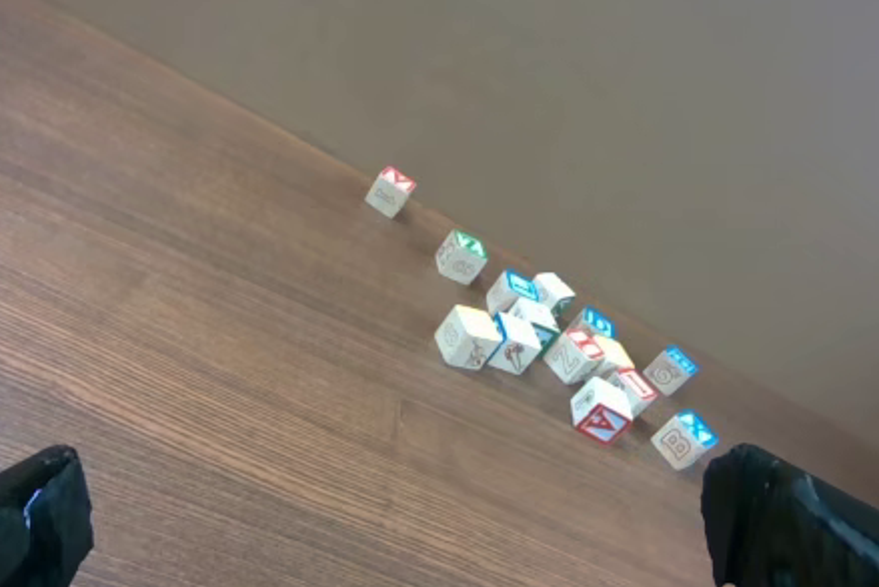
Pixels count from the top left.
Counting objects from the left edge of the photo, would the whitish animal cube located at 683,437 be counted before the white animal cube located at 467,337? no
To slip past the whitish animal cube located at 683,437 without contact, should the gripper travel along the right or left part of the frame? left
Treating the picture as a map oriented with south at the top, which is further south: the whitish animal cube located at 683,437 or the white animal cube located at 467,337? the white animal cube
